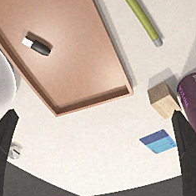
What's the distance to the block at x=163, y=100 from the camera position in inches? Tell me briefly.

The depth is 9.4in.

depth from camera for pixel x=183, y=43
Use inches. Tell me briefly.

Around 8.2in.

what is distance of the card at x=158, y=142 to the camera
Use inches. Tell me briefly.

About 14.4in from the camera.

